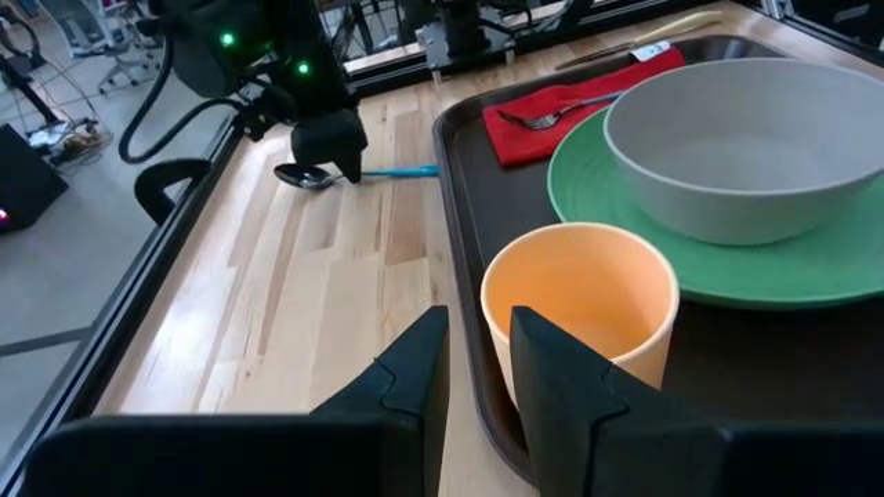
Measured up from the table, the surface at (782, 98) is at 5.3 cm.
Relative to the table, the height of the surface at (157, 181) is 3.2 cm.
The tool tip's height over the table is 16.7 cm.
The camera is 25.6 cm above the table.
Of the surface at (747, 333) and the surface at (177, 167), the surface at (747, 333) is lower.
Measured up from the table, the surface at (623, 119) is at 6.5 cm.
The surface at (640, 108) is 6.3 cm above the table.
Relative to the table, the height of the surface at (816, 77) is 6.9 cm.
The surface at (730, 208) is 5.9 cm above the table.
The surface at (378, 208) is 0.0 cm above the table.
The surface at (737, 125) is 3.1 cm above the table.
